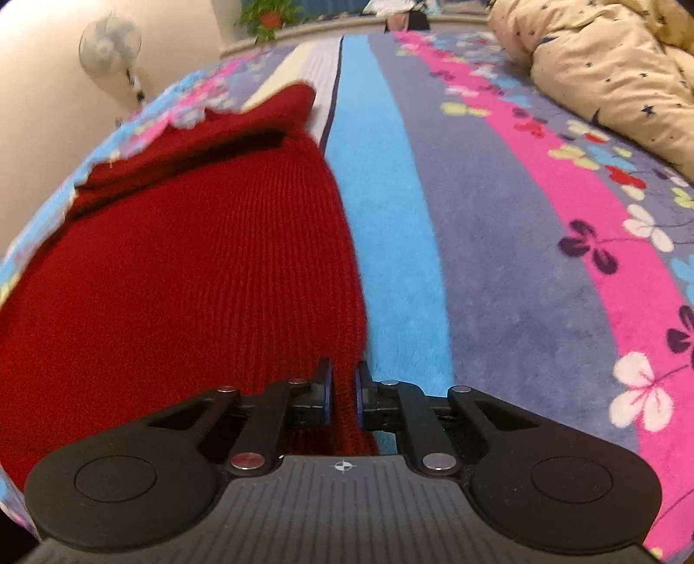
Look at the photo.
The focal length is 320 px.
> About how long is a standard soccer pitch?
Roughly 100 to 110 metres
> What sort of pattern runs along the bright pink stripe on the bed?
The pink stripe is decorated with flowers in white, dark and other colours.
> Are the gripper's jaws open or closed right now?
The jaws look almost fully closed, with only a narrow gap between them.
> How much distance separates the camera from the blanket at (512, 242)?
23.1 centimeters
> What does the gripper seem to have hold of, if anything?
The edge of a dark red cloth
